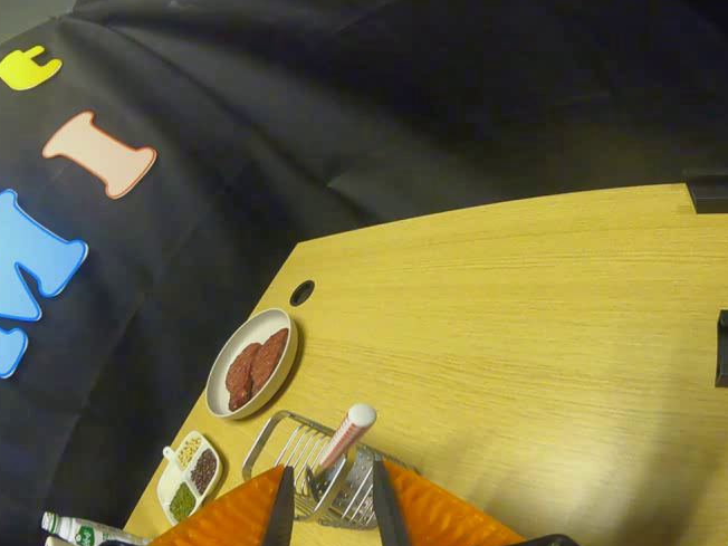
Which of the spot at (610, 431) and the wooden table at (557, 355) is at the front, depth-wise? the spot at (610, 431)
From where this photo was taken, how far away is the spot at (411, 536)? 2.9 inches
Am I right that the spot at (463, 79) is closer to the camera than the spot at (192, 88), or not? yep
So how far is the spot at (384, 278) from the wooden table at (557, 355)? 11.3 inches
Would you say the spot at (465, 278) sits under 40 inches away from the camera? yep
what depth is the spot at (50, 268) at 21.7 inches
